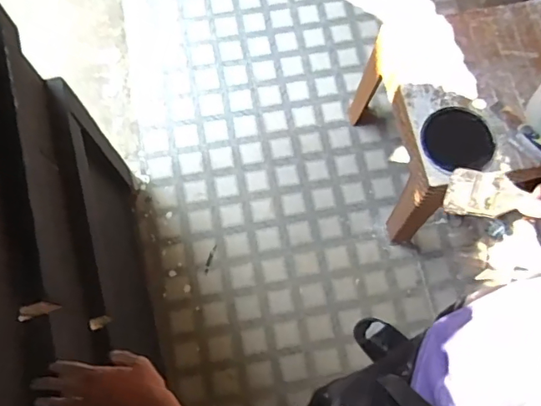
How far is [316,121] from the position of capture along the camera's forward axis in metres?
1.78

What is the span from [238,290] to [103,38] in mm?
1073

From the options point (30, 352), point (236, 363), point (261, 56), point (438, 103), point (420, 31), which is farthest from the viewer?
point (261, 56)

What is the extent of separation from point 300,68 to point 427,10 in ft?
1.76

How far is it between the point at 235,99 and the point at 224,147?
0.19 meters

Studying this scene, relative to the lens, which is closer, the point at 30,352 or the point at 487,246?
the point at 30,352

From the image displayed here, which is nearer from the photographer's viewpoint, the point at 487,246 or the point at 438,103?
the point at 438,103

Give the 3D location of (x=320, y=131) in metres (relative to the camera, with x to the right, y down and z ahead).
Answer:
(0.173, -0.246, 1.769)

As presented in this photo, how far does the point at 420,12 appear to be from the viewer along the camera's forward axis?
191.5 cm

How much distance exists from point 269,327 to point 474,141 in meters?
0.79

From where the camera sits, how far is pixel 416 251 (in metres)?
1.62

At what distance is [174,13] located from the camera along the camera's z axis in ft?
6.44

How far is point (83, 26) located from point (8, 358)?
158.8cm

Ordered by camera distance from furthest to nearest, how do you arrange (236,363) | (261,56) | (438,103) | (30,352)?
(261,56) > (236,363) > (438,103) > (30,352)

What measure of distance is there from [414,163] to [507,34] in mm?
437

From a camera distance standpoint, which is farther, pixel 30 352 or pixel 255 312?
pixel 255 312

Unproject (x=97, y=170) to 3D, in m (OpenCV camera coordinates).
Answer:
(-0.480, -0.088, 1.437)

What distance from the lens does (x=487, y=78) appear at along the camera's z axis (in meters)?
1.30

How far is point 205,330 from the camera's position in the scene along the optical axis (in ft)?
5.04

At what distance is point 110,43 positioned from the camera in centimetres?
191.5

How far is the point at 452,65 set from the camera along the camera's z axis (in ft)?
4.43

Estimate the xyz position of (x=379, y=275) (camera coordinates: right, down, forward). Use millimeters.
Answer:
(347, 230, 1592)

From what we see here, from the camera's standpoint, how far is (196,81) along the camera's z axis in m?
1.83
